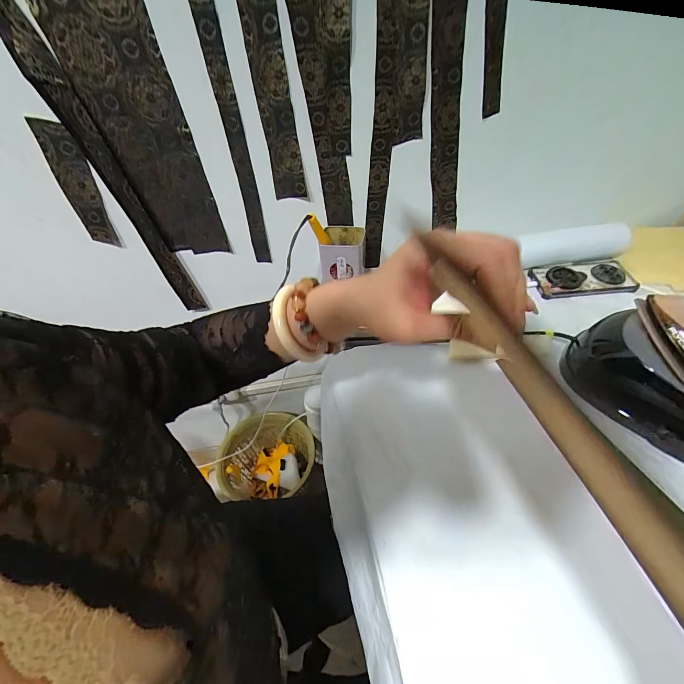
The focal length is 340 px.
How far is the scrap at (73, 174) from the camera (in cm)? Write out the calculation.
Edges: (45, 119), (109, 245)
Real span across the line of sight ≈ 20.3 cm
Apparent span = √((109 − 45)² + (245 − 119)²) = 141 px
Depth = focal length × real span ÷ apparent span = 340 × 20.3 ÷ 141 = 49.0 cm
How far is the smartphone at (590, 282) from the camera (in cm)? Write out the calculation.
Edges: (531, 281), (629, 273)
Real span across the line of sight ≈ 17.6 cm
Apparent span = √((629 − 531)² + (281 − 273)²) = 98 px
Depth = focal length × real span ÷ apparent span = 340 × 17.6 ÷ 98 = 61.1 cm
